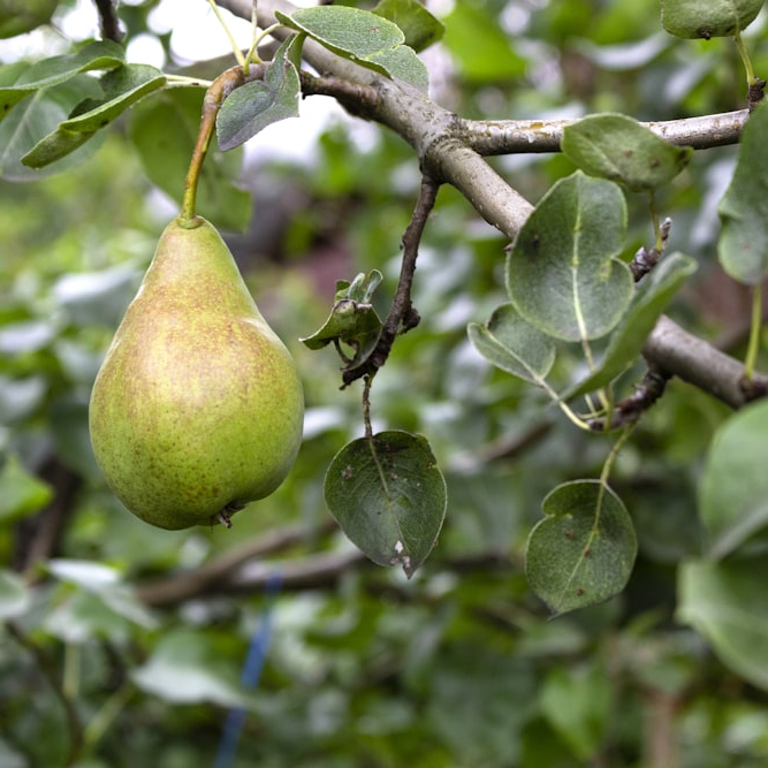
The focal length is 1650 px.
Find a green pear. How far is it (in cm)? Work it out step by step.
Location: (195, 389)
Opposite edges: (192, 525), (197, 217)
Size in the image = sqrt((197 - 192)^2 + (525 - 217)^2) = 308 px
Physical size ≈ 9.7 cm
Distance from the camera = focal length * physical size / size in the image = 1650 * 9.7 / 308 = 52.0 cm
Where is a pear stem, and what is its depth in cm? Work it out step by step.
Location: (208, 129)
Opposite edges: (177, 219), (237, 66)
Size in the image = sqrt((237 - 177)^2 + (219 - 66)^2) = 164 px
Physical size ≈ 5.2 cm
Distance from the camera = focal length * physical size / size in the image = 1650 * 5.2 / 164 = 52.3 cm
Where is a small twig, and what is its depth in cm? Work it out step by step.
Location: (403, 289)
Opposite edges: (371, 374), (435, 181)
Size in the image = sqrt((435 - 371)^2 + (374 - 181)^2) = 203 px
Physical size ≈ 6.4 cm
Distance from the camera = focal length * physical size / size in the image = 1650 * 6.4 / 203 = 52.0 cm
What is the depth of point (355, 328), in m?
0.52
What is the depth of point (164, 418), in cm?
50.3
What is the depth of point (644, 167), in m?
0.48
